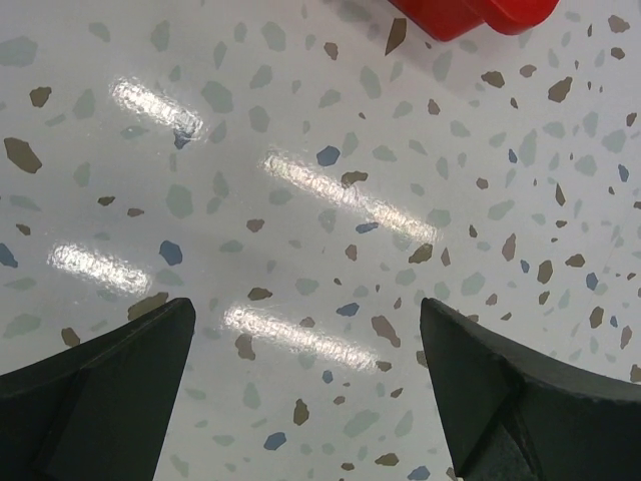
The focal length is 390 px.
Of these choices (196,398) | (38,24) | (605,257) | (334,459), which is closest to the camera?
(38,24)

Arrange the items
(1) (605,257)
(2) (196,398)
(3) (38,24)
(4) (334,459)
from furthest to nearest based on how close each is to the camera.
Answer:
(1) (605,257) → (4) (334,459) → (2) (196,398) → (3) (38,24)

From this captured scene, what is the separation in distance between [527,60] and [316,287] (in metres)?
0.221

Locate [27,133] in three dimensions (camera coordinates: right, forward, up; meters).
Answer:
(-0.161, 0.208, 0.059)

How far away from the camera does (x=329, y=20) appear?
0.787 ft

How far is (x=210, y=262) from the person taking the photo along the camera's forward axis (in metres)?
0.240

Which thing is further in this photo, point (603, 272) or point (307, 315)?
point (603, 272)

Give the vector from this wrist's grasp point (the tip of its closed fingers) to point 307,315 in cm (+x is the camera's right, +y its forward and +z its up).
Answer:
(-0.5, 11.2, -2.3)

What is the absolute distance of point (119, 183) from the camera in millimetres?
222

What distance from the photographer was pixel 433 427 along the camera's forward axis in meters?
0.297

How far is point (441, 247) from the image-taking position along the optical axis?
0.917 ft

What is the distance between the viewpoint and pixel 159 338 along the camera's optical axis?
11.8cm

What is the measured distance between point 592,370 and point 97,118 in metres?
0.415

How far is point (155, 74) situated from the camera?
0.220 m

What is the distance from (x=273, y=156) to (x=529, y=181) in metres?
0.192

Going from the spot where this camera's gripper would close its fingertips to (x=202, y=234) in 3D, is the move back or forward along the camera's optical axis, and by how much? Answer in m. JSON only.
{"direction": "forward", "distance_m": 0.089}

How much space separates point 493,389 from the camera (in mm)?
86

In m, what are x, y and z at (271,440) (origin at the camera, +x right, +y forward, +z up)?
(-0.038, 0.265, -0.134)

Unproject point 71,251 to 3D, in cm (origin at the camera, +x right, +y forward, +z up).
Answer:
(-14.5, 22.0, -0.4)

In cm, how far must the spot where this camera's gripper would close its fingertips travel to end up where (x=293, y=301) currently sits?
11.0

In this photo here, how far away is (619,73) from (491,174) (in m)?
0.137

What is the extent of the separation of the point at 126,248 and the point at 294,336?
0.385 ft

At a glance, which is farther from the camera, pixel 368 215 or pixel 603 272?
pixel 603 272

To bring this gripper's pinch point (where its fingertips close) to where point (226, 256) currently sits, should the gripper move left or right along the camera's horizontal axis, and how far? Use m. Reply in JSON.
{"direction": "left", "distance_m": 0.054}

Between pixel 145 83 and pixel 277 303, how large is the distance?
151 millimetres

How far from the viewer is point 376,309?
273 millimetres
